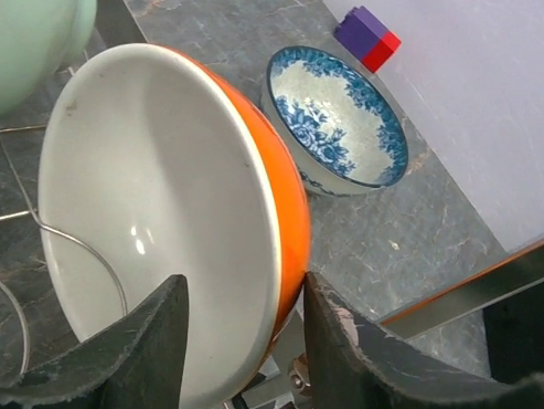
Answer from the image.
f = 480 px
Tell me how far into the scene the surface at <428, 139> sits, measured from the camera. A rough figure will do. Don't use digits.
twenty-one inches
The surface at <473, 325> is how far from the camera? A rough figure will do. Don't use digits.
fifteen inches
Work out which of the surface at <333, 216> and the surface at <234, 181> is closer to the camera.
the surface at <234, 181>
distance from camera to the surface at <342, 269>? A rough figure will do. Don't use digits.
thirteen inches
The surface at <270, 177> — depth? A rough figure will do. Don't use digits.
five inches
How far into the scene is the surface at <187, 128>, counting from the camera? A rough figure will do. Don't use digits.
six inches
